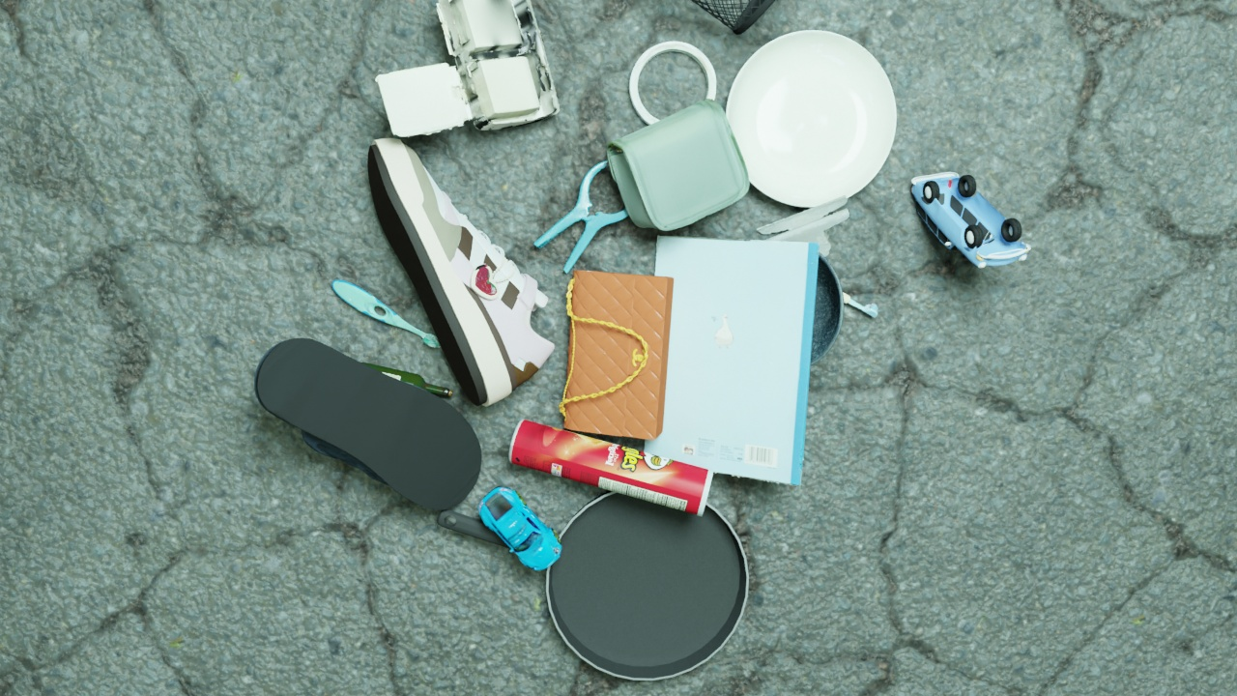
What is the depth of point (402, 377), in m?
0.953
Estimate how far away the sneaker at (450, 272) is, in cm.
92.5
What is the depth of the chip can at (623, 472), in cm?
95.3
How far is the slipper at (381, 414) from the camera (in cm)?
93.4
